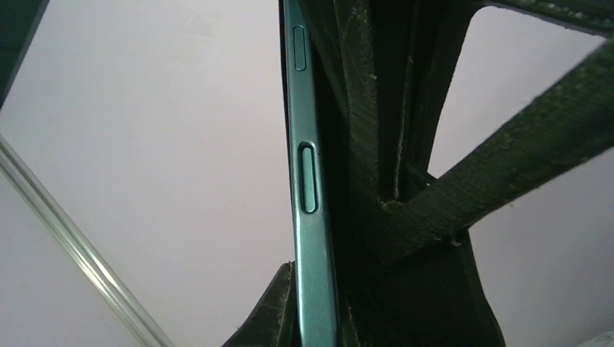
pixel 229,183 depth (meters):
0.504
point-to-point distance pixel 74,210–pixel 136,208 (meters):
0.171
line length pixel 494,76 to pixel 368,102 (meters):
0.367
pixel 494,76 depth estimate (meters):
0.357
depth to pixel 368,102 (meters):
0.065
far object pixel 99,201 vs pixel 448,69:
pixel 99,201
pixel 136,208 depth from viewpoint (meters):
0.577
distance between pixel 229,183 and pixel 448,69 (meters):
0.456
